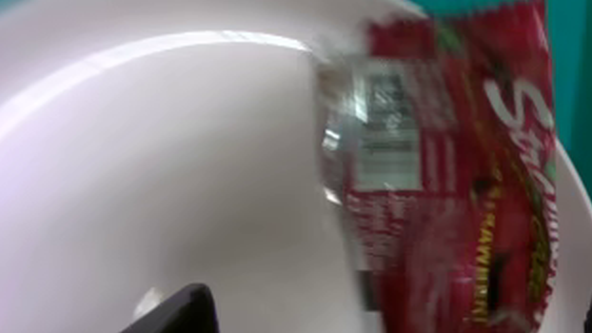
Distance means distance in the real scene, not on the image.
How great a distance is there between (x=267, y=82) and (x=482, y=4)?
6.7 centimetres

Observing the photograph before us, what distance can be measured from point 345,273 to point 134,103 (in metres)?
0.069

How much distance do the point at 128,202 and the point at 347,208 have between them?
0.054m

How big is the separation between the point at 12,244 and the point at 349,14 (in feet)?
0.322

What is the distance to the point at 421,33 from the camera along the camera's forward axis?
0.145 metres

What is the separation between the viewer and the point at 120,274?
0.164m

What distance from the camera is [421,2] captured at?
6.80 inches

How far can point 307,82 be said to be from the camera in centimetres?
16.3

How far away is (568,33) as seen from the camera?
0.170m

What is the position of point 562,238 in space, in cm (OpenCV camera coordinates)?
(6.8, 1.9, 15.2)

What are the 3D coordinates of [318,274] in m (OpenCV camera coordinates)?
(0.007, 0.028, 0.164)

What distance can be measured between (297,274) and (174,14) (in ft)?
0.240

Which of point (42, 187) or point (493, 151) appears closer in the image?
point (493, 151)

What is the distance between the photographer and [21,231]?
0.162 m

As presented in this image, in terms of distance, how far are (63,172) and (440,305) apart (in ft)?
0.315

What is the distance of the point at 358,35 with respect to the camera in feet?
0.513

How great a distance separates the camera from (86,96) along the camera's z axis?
6.34 inches

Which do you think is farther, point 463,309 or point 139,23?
point 139,23

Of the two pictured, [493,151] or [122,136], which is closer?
[493,151]

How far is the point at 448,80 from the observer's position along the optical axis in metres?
0.141

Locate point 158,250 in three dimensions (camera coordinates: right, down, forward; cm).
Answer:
(-3.3, 2.0, 16.4)
